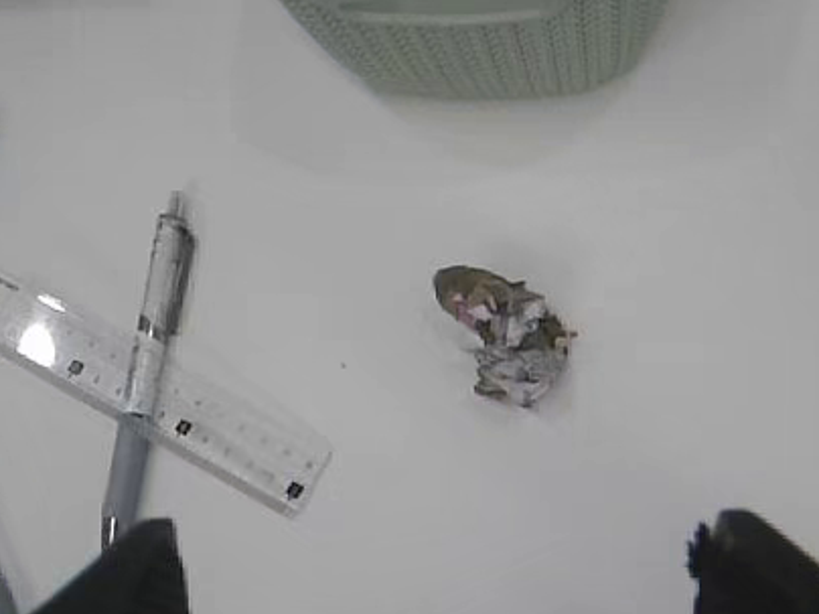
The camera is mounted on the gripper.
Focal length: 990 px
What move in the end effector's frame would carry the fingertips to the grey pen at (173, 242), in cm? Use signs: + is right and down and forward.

[-10.1, 6.0, 28.7]

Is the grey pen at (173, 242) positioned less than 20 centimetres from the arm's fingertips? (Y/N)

N.

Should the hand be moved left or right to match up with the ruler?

left

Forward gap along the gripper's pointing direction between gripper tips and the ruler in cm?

23.4

